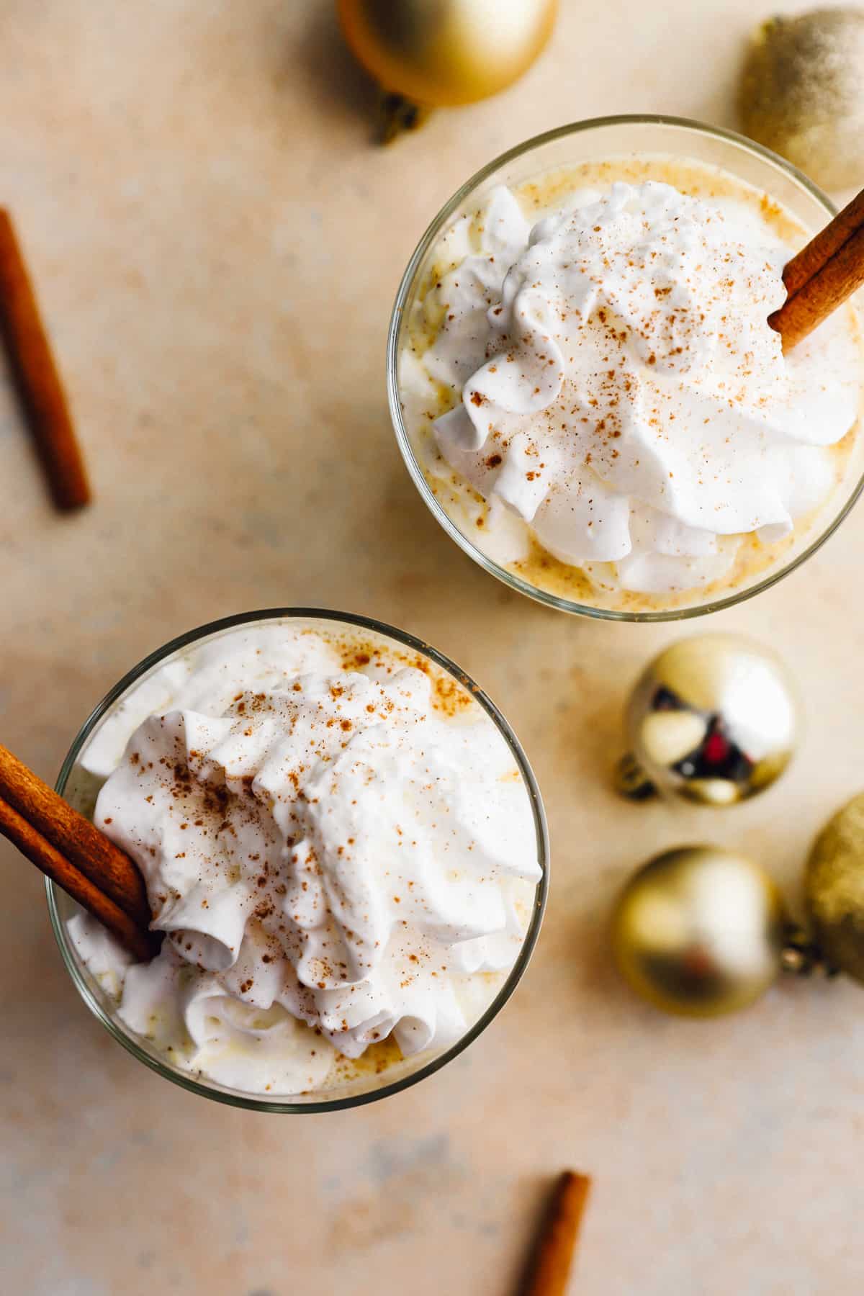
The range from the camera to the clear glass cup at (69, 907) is 32.5 centimetres.
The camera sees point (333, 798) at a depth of 28.8 centimetres.
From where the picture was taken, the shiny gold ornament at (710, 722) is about 34.0 centimetres away.
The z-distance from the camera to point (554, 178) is 32.7 centimetres.
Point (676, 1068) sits 36.2 centimetres from the camera.
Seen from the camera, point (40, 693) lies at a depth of 35.9 centimetres.
